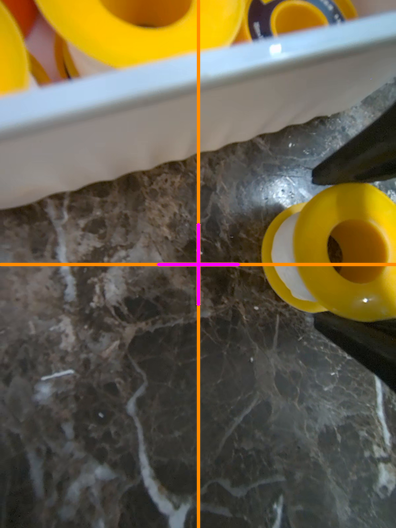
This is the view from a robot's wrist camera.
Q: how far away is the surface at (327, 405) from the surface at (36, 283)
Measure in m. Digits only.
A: 0.146
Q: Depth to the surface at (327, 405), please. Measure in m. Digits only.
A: 0.119
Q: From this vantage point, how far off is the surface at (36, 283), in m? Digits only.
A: 0.099
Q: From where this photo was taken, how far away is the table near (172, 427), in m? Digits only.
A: 0.107
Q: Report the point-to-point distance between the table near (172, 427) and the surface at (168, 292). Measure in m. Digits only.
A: 0.062
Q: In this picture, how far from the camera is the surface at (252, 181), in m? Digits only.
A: 0.113
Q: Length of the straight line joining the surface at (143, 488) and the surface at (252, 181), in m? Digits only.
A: 0.151
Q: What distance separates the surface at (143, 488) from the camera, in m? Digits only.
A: 0.106
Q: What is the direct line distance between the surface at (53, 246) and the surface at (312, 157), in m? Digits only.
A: 0.130
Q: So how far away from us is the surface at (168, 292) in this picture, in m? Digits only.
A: 0.107
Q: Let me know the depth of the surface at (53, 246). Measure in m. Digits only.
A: 0.100
